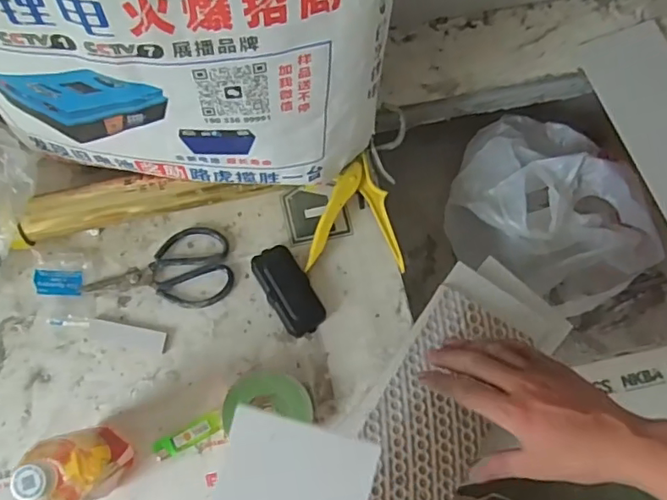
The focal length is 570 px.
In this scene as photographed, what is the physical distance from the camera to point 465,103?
2.579ft

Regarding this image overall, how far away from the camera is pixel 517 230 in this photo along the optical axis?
0.771m

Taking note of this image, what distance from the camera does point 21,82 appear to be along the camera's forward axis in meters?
0.491

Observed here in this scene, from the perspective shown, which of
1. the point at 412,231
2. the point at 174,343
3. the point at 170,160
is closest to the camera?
the point at 170,160

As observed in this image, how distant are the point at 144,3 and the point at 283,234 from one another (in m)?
0.346

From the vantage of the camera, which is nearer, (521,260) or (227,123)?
(227,123)

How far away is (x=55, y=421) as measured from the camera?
2.013ft

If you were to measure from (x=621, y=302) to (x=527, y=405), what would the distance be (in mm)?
448

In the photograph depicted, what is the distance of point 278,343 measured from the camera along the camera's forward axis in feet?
2.152

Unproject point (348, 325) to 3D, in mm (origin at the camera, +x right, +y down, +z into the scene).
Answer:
(16, 90, 668)

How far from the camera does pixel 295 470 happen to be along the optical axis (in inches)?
18.19

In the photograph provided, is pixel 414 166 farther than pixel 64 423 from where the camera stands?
Yes

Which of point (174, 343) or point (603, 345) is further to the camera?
point (603, 345)

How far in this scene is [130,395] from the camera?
2.051 feet

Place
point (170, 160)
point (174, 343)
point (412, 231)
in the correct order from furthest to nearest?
1. point (412, 231)
2. point (174, 343)
3. point (170, 160)

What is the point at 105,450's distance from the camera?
52.5 cm

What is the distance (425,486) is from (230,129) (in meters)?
0.423

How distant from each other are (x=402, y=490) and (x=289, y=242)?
1.021 ft

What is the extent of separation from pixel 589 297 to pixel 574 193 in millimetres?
151

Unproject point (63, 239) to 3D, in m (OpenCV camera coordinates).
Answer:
(-0.330, -0.012, 0.666)

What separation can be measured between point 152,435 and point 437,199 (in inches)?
20.92

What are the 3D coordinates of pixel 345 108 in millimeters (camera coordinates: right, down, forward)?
(10, -133, 551)

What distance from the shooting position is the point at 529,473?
0.519 meters
